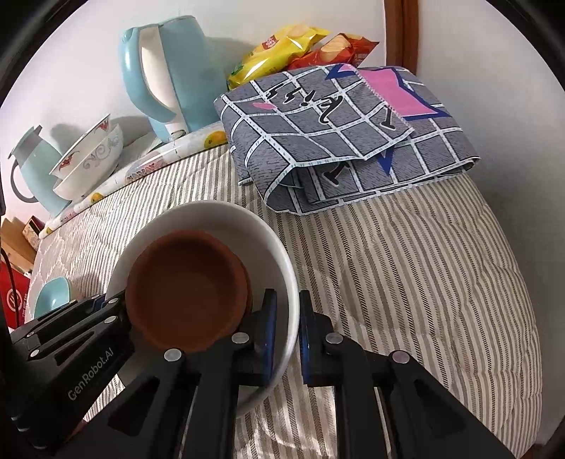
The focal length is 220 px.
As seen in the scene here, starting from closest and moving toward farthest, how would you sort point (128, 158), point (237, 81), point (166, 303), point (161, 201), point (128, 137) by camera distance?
point (166, 303) < point (161, 201) < point (237, 81) < point (128, 158) < point (128, 137)

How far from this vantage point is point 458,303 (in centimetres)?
12.6

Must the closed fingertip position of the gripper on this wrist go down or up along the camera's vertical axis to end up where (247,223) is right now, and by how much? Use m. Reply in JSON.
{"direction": "up", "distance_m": 0.046}

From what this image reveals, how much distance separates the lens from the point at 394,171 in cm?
18.7

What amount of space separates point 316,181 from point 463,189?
0.170 meters

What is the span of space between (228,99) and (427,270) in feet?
0.841

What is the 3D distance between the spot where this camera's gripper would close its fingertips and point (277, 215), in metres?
0.087

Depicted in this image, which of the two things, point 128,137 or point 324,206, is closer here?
point 324,206

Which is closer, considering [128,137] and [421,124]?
[421,124]

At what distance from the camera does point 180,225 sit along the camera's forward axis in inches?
4.98

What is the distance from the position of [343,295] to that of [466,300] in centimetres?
10.8

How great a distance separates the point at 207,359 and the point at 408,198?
20.2 centimetres

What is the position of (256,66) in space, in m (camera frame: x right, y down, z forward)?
(-0.045, -0.262, 0.249)

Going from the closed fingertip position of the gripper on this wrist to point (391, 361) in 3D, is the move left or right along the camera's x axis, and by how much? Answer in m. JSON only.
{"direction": "right", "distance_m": 0.036}

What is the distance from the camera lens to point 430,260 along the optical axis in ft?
0.490

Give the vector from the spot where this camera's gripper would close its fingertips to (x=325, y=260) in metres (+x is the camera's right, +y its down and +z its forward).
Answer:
(0.029, -0.021, 0.035)

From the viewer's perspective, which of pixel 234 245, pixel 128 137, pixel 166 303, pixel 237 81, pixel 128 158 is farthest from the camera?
pixel 128 137

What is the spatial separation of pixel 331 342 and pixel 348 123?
203 mm

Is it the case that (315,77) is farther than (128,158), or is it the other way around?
(128,158)

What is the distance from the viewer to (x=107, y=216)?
0.809 ft

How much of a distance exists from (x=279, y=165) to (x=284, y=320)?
0.330 feet

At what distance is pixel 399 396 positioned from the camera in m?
0.047

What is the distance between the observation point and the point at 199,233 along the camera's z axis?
118 millimetres

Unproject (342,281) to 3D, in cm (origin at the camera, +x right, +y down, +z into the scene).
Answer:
(4.1, 3.1, 15.4)

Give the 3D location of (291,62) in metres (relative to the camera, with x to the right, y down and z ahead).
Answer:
(0.007, -0.267, 0.246)

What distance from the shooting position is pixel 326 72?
189 millimetres

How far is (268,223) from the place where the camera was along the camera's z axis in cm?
18.9
